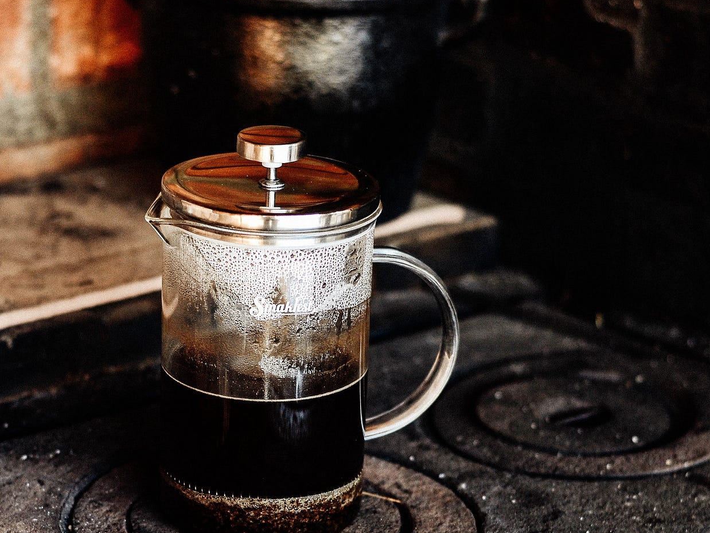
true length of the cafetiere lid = 9.5 centimetres
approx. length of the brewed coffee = 9.2 centimetres
